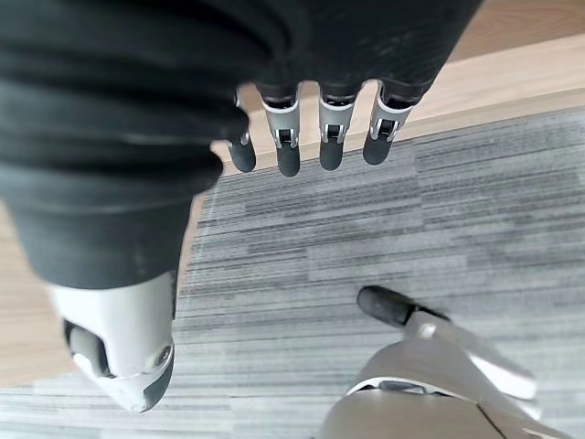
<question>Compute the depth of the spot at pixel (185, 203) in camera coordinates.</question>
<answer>about 6.2 centimeters</answer>
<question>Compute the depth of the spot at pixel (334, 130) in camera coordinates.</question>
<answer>about 15.1 centimeters</answer>
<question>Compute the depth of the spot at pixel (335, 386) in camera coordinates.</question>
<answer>about 54.7 centimeters</answer>
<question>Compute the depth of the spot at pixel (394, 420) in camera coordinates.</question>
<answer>about 16.6 centimeters</answer>
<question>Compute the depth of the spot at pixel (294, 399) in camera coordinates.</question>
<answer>about 56.5 centimeters</answer>
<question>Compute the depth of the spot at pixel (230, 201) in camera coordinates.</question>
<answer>about 66.6 centimeters</answer>
